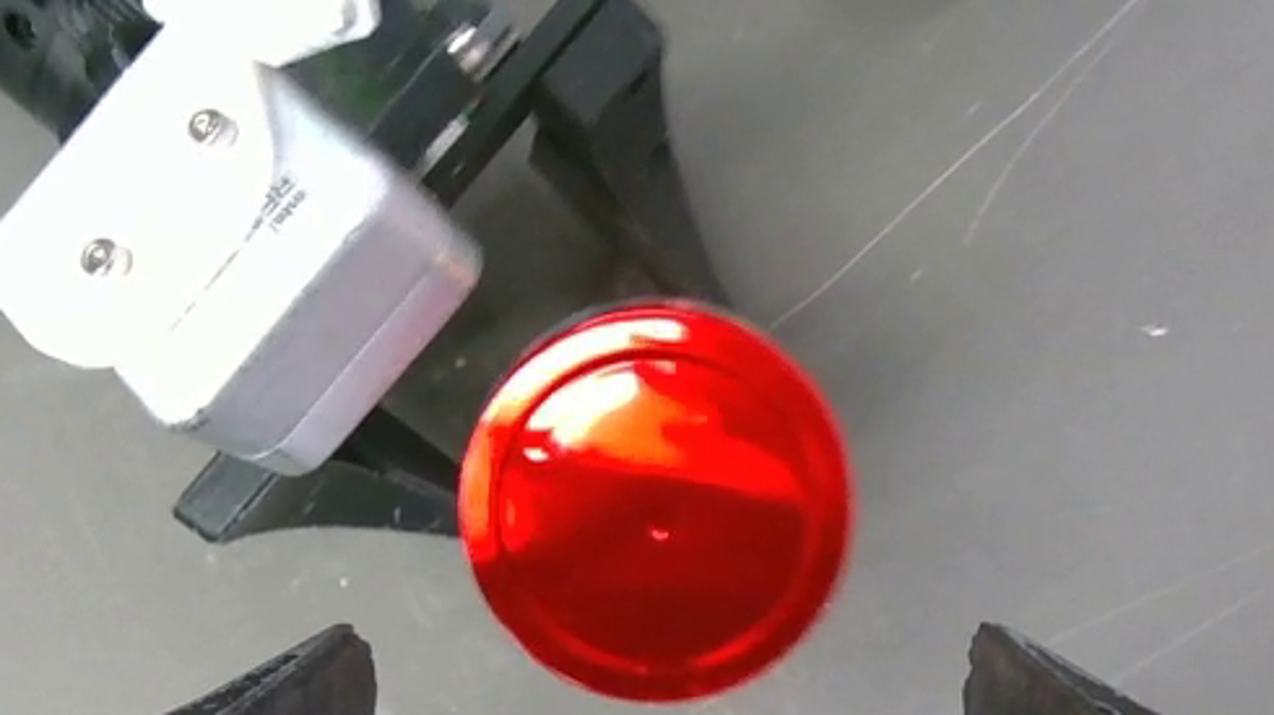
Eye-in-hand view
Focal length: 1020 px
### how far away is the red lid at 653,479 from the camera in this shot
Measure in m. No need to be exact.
The depth is 0.17 metres.

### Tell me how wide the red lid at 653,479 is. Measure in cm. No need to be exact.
Looks like 6 centimetres.

